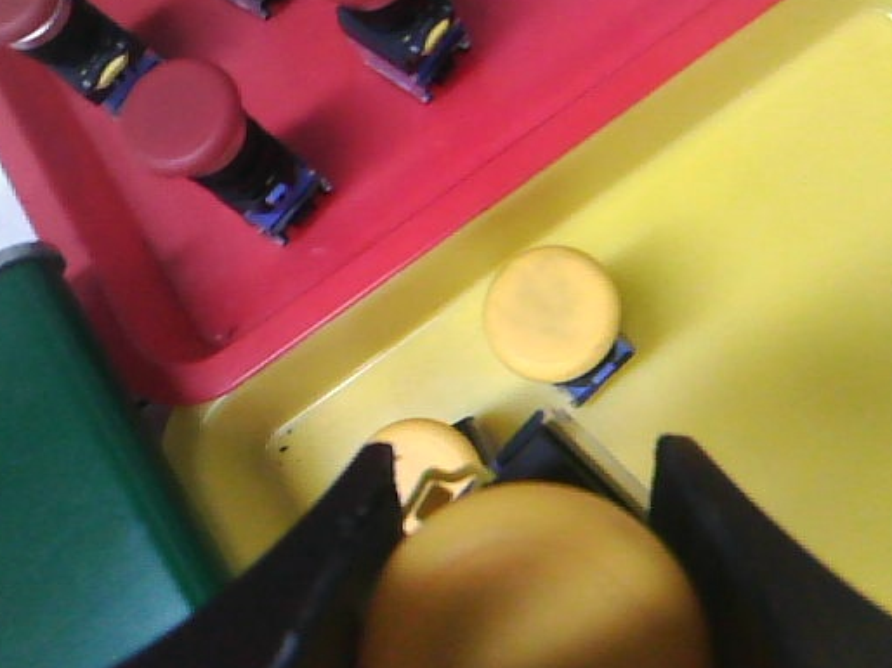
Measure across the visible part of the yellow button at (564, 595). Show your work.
Real span ≈ 3.3 cm
Endpoints: (375, 595), (695, 595)
Span in the image = 695 - 375 = 320 px
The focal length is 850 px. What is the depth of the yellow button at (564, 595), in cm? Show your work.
Distance from the camera = focal length × real span / span in the image = 850 × 3.3 / 320 = 8.8 cm
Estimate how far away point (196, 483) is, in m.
0.270
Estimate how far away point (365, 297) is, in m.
0.286
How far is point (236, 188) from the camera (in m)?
0.285
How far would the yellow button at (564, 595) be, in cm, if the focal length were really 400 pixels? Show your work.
Distance from the camera = focal length × real span / span in the image = 400 × 3.3 / 320 = 4.1 cm
